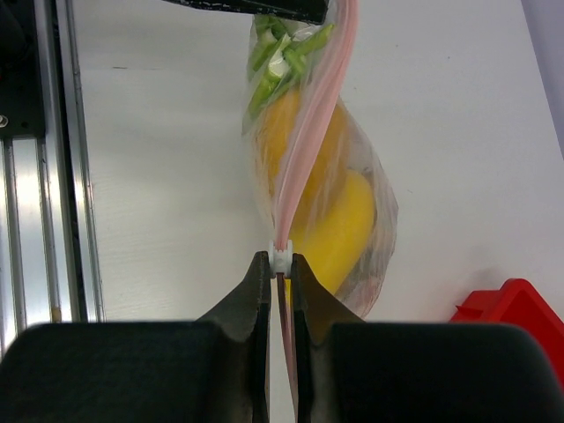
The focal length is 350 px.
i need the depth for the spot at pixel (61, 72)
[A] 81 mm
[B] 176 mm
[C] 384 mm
C
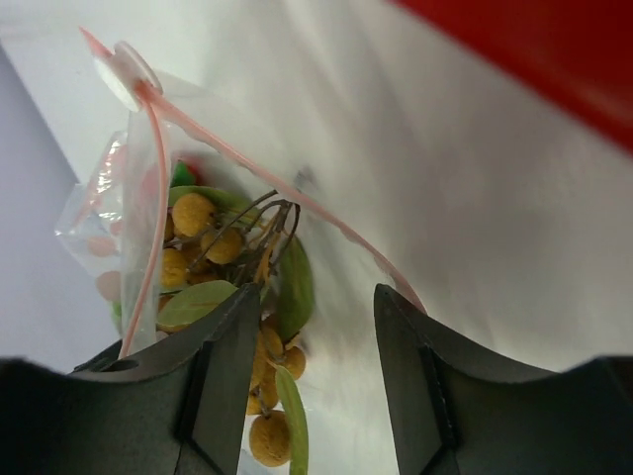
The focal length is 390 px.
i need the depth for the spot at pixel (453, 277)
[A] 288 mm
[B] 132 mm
B
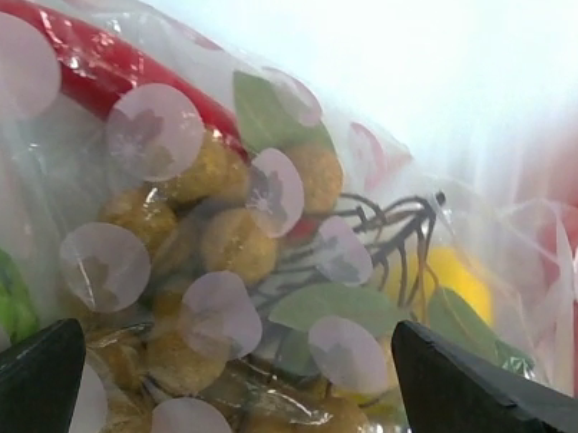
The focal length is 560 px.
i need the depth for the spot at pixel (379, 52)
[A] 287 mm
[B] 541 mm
A
